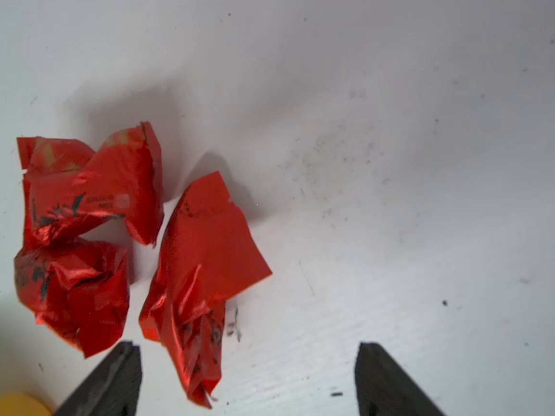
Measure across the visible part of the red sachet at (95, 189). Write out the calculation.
Actual span ≈ 6.2 cm
Opposite edges: (27, 198), (161, 181)
Span in pixels = √((161 − 27)² + (198 − 181)²) = 135 px
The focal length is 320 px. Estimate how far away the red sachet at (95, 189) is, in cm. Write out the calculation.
Distance = focal length × actual span / span in pixels = 320 × 6.2 / 135 = 14.7 cm
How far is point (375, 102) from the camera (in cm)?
14.0
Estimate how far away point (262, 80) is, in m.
0.154
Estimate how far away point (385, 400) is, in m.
0.076
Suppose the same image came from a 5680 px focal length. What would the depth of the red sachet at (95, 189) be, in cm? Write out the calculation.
Distance = focal length × actual span / span in pixels = 5680 × 6.2 / 135 = 260.9 cm
